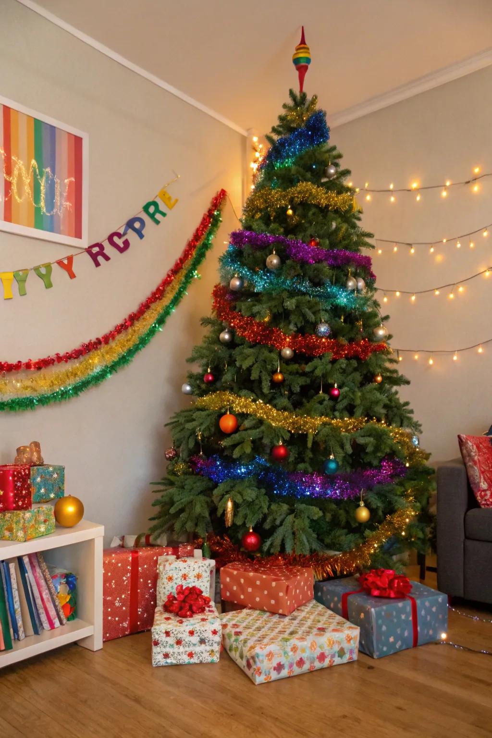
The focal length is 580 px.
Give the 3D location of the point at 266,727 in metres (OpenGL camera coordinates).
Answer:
(0.06, -0.96, -1.54)

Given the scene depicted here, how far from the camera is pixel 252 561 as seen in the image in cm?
242

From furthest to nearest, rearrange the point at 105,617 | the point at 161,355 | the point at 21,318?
the point at 161,355
the point at 21,318
the point at 105,617

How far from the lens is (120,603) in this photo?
216cm

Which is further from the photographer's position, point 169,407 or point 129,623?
point 169,407

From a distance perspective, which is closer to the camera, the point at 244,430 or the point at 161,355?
the point at 244,430

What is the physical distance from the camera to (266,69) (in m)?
3.16

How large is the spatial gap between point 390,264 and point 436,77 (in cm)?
106

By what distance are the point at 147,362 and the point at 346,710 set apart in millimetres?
1952

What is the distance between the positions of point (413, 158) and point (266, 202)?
4.12 ft

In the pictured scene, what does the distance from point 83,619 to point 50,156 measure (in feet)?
6.45

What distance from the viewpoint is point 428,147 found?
3332 mm

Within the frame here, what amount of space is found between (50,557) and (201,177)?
7.47 feet

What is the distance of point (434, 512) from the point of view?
3078mm

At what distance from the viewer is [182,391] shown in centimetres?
279

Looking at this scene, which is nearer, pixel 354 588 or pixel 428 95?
pixel 354 588

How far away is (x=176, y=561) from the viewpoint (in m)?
2.14

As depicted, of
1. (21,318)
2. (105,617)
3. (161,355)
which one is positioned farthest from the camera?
(161,355)

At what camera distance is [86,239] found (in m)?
2.76

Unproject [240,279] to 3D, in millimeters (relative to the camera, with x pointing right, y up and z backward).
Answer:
(-23, 408, -2621)

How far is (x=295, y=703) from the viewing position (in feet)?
5.45

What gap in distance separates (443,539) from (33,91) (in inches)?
105

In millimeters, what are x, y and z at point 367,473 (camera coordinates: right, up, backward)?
(514, -443, -2439)
